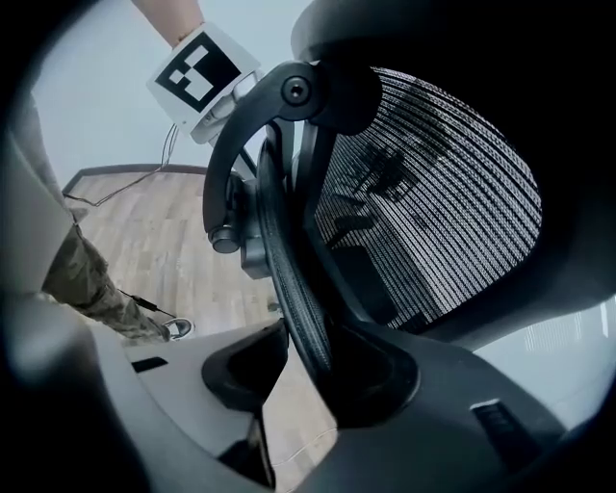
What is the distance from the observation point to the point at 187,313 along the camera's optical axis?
25.36 inches

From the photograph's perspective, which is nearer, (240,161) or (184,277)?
(240,161)

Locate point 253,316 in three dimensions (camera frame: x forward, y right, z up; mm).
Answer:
(815, -344, -440)

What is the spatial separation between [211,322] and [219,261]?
0.403 m

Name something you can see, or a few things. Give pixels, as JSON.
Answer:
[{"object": "mesh", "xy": [434, 192]}]

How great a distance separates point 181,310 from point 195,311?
8.8 cm

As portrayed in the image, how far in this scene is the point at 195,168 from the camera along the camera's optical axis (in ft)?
4.010

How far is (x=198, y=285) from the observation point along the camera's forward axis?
76.1 centimetres

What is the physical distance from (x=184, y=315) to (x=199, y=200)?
3.182 ft

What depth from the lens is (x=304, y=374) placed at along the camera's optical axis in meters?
0.707

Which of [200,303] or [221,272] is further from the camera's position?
[221,272]

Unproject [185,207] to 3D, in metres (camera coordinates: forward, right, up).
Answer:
(0.999, -1.057, 0.322)

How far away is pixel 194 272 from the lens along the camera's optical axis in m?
0.792

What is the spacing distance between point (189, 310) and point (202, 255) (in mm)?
376

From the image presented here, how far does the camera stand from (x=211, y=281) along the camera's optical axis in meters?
0.813

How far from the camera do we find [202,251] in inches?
34.87

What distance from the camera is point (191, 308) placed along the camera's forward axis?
669 mm
